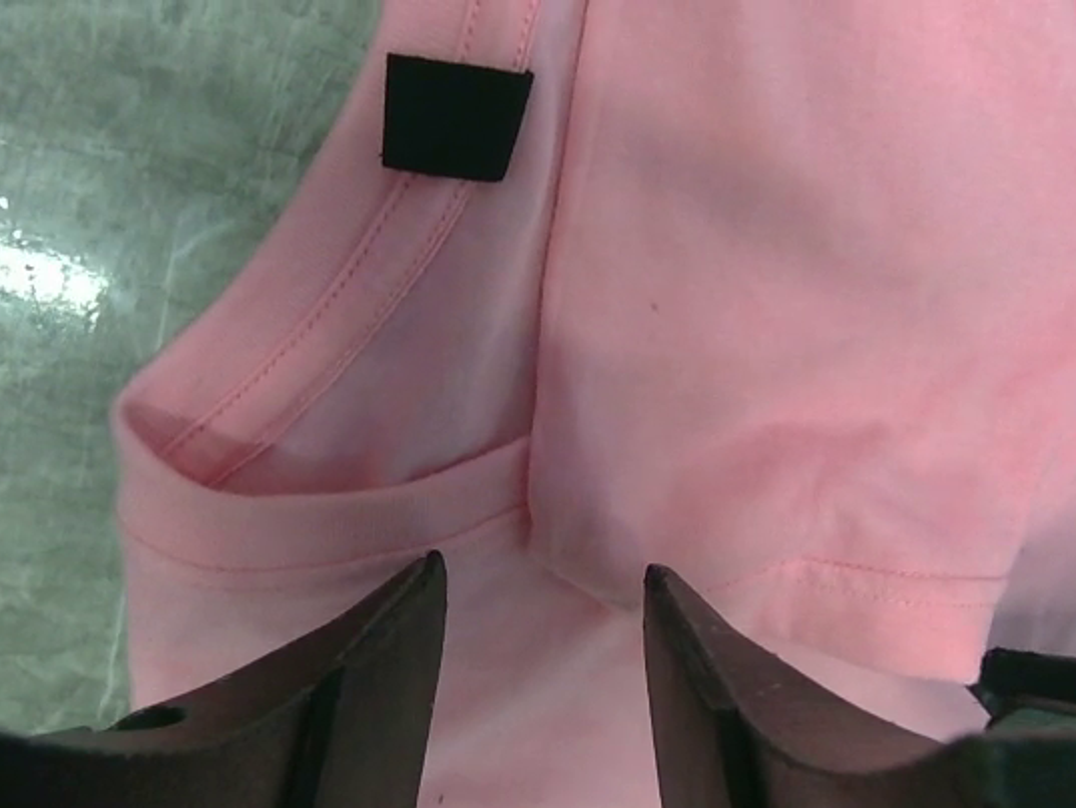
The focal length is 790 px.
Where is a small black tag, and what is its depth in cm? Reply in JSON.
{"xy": [453, 115], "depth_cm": 11.6}
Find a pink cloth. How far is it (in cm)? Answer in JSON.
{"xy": [824, 315], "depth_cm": 16.1}
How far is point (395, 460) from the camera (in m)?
0.142
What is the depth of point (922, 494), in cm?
17.8
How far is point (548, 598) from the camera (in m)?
0.173
